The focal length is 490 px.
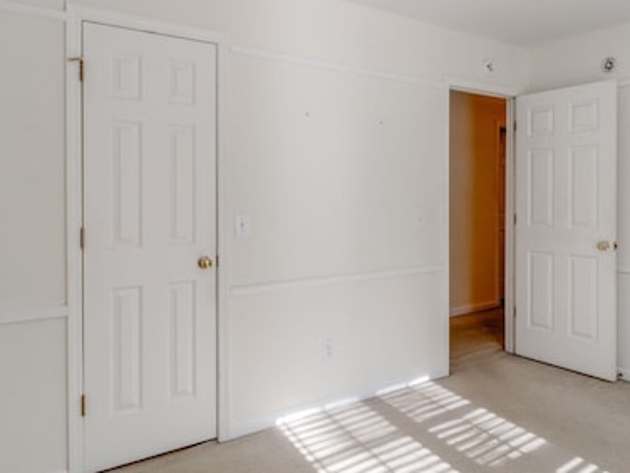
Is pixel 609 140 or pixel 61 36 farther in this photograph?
pixel 609 140

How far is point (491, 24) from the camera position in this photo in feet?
11.0

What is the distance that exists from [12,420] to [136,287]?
0.72m

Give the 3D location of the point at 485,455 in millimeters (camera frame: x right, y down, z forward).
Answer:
(888, 1124, 2551)

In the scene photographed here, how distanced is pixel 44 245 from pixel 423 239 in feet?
7.60

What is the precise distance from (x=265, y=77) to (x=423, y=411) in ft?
7.35

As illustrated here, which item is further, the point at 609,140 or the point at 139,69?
the point at 609,140

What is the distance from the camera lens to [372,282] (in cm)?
329

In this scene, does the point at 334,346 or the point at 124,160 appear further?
the point at 334,346

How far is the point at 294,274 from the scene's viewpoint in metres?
2.97

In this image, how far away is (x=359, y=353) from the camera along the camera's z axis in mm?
3269

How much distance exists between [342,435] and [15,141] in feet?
7.22

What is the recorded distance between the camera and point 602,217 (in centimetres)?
337

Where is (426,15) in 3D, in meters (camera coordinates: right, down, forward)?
(0.77, -1.52, 3.21)

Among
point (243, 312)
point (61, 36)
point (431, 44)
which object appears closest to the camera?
point (61, 36)

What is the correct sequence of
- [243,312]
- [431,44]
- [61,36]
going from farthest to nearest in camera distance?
[431,44] → [243,312] → [61,36]

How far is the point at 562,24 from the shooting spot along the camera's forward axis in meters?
3.33

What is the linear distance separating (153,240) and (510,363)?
9.53 ft

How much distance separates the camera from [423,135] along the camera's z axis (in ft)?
11.2

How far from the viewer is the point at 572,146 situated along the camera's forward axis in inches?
138

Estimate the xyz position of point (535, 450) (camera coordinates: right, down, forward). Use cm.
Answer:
(117, 112, 257)

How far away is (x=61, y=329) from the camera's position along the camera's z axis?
93.5 inches

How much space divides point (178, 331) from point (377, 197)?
148 centimetres
